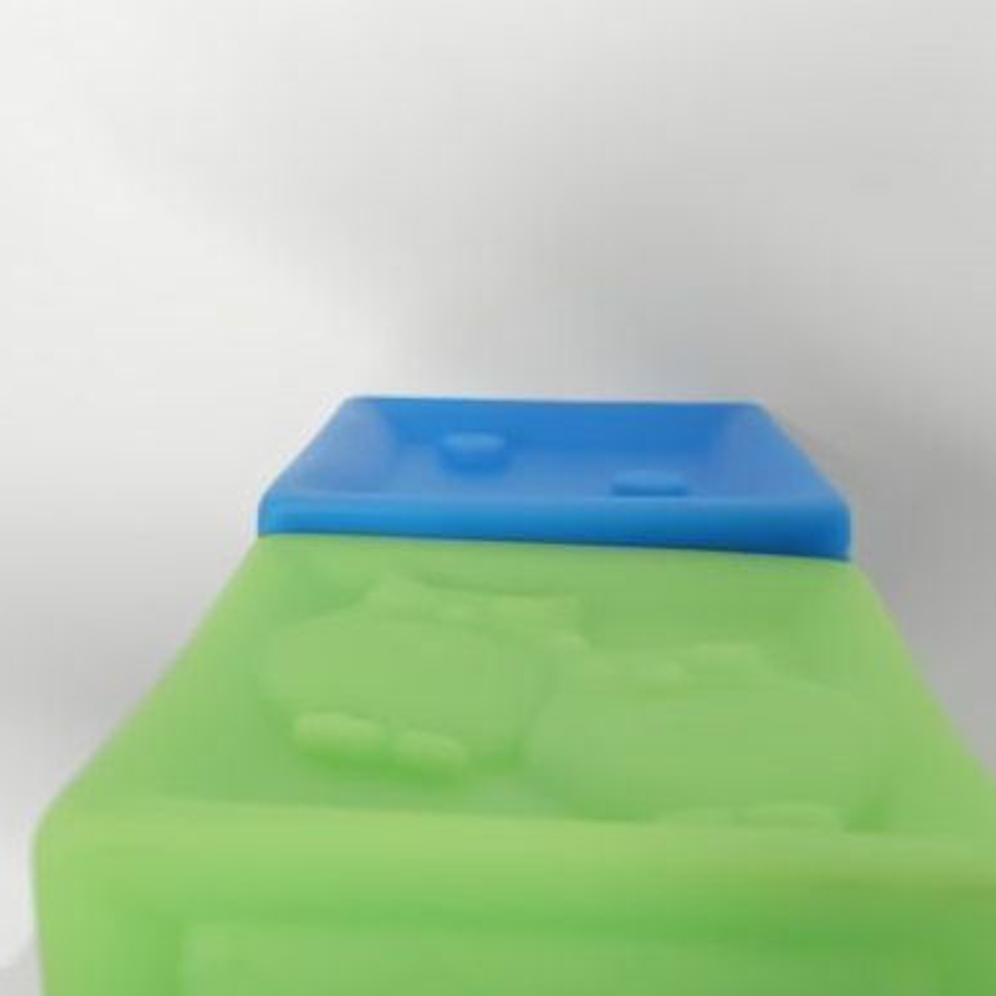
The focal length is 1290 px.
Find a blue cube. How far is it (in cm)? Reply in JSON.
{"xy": [417, 468], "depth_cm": 12.9}
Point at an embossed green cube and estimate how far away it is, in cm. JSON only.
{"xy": [483, 851], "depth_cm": 7.1}
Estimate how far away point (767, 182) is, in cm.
15.7
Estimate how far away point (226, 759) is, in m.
0.08
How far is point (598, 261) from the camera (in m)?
0.16
